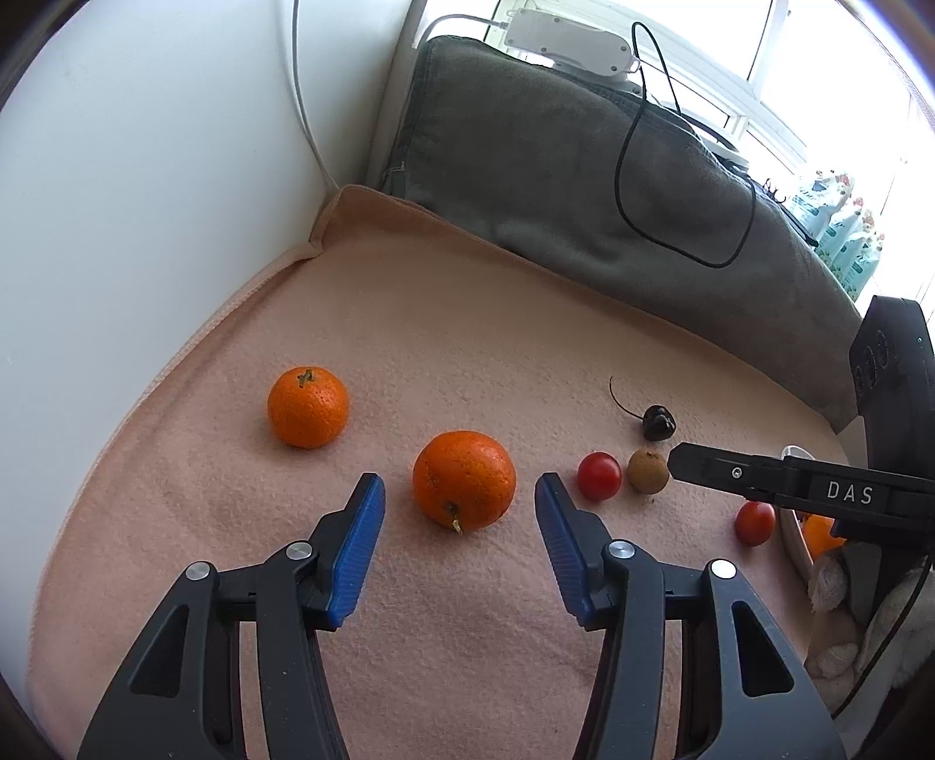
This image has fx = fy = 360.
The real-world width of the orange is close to 4.1 centimetres.
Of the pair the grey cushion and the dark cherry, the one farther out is the grey cushion.
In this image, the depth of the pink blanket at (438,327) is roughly 23.2 centimetres.
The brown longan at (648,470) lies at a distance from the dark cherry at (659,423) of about 4.8 centimetres.
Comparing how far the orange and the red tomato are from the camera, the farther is the red tomato.
